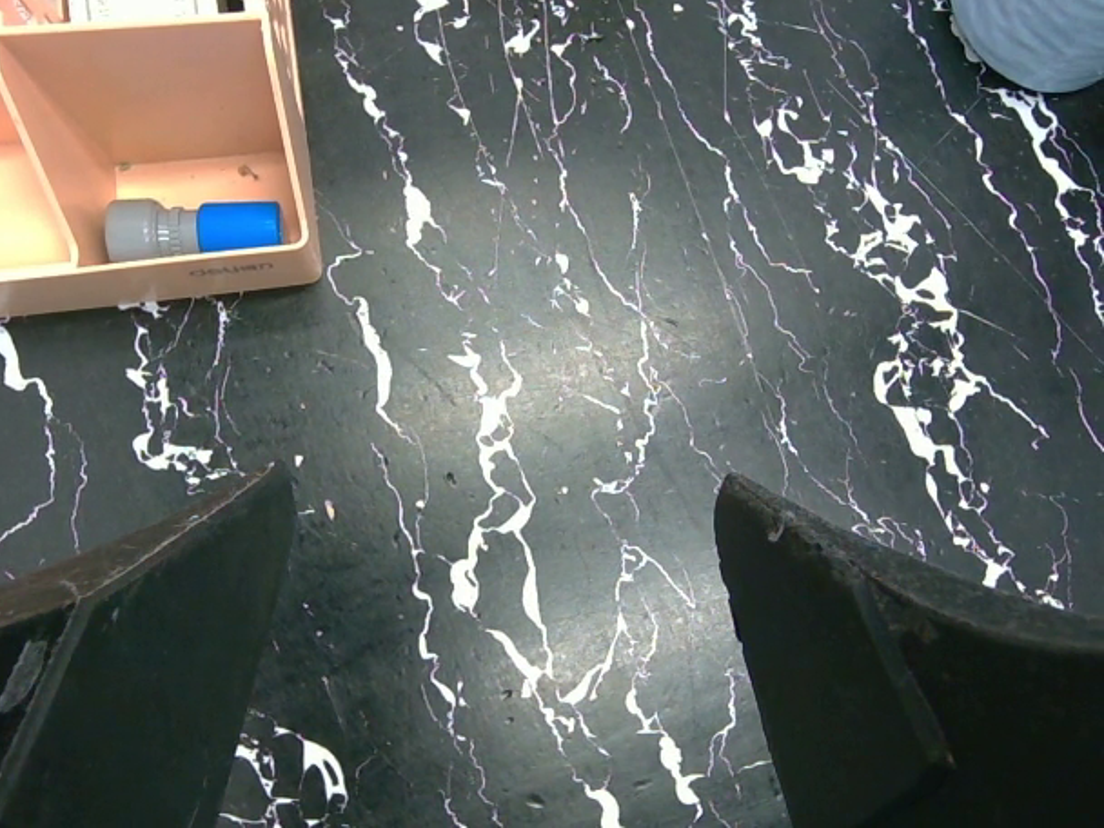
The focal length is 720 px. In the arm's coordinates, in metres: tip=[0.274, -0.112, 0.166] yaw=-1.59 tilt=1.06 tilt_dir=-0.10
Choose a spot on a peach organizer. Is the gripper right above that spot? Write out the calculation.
Peach organizer: at (69, 118)
Going straight down, the gripper lands at: (453, 507)
Gap right in the image ≈ -0.147 m
Gap up in the image ≈ 0.138 m
Image right, in the arm's axes = (cos(yaw), sin(yaw)) = (cos(-1.59), sin(-1.59)) = (-0.019, -1.000)
Image up, in the arm's axes = (-sin(yaw), cos(yaw)) = (1.000, -0.019)
Move = gap right × image right + gap up × image up = -0.147 × (-0.019, -1.000) + 0.138 × (1.000, -0.019) = (0.141, 0.144) m
Goal = tip + move = (0.274, -0.112) + (0.141, 0.144) = (0.415, 0.032) m
Length of the move = √(0.141² + 0.144²) = 0.202 m
Lined up (within 0.02 m)? 0.202 ≥ 0.02, so no
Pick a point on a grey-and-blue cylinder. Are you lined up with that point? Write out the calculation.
Grey-and-blue cylinder: at (142, 229)
Going straight down, the gripper lands at: (453, 507)
Gap right in the image ≈ -0.122 m
Gap up in the image ≈ 0.102 m
Image right, in the arm's axes = (cos(yaw), sin(yaw)) = (cos(-1.59), sin(-1.59)) = (-0.019, -1.000)
Image up, in the arm's axes = (-sin(yaw), cos(yaw)) = (1.000, -0.019)
Move = gap right × image right + gap up × image up = -0.122 × (-0.019, -1.000) + 0.102 × (1.000, -0.019) = (0.104, 0.120) m
Goal = tip + move = (0.274, -0.112) + (0.104, 0.120) = (0.378, 0.008) m
Length of the move = √(0.104² + 0.120²) = 0.159 m
Lined up (within 0.02 m)? 0.159 ≥ 0.02, so no
